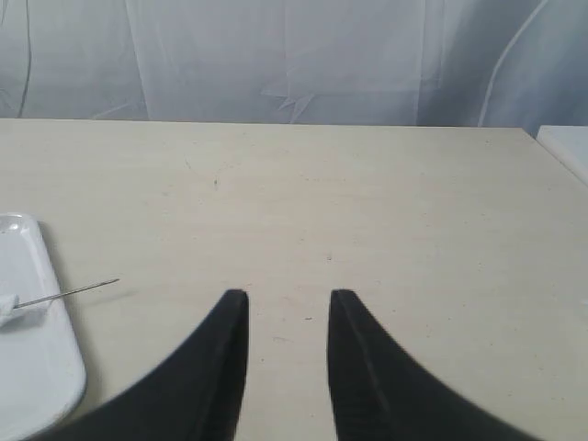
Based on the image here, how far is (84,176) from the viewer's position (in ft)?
1.77

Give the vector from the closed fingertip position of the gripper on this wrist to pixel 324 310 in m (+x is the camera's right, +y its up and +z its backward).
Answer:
(0.026, -0.057, -0.247)

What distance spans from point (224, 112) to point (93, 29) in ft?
0.80

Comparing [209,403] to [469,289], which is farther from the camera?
[469,289]

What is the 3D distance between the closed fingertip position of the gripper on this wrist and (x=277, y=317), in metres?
0.25

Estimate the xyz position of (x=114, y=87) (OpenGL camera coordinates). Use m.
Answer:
(-0.312, 0.200, -0.798)

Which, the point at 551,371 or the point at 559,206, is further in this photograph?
the point at 559,206

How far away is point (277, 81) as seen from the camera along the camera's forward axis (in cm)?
77.1

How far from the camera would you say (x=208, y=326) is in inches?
3.70

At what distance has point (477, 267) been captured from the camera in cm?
41.7

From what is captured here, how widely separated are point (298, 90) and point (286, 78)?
0.095ft

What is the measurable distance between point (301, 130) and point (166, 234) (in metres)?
0.29

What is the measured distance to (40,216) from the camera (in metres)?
0.47

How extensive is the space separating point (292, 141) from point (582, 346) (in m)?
0.41

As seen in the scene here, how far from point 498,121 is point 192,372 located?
0.83m

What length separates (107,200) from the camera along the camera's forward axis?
49.9 cm

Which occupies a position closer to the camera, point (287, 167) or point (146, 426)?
point (146, 426)

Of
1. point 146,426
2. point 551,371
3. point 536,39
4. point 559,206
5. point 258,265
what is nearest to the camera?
point 146,426

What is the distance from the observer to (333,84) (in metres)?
0.77

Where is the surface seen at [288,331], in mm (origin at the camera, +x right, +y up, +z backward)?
(-3, -99, -348)

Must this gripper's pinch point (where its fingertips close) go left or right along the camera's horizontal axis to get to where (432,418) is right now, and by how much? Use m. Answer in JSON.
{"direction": "right", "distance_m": 0.020}

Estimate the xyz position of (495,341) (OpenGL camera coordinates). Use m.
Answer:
(0.153, -0.105, -0.345)

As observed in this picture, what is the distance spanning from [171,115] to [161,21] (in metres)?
0.16

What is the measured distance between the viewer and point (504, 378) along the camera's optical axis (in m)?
0.32

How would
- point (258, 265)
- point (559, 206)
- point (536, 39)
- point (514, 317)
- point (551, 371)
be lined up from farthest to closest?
point (536, 39), point (559, 206), point (258, 265), point (514, 317), point (551, 371)

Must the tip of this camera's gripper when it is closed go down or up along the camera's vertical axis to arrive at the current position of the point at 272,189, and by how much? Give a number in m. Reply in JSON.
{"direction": "up", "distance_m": 0.046}

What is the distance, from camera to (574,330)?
1.167 feet
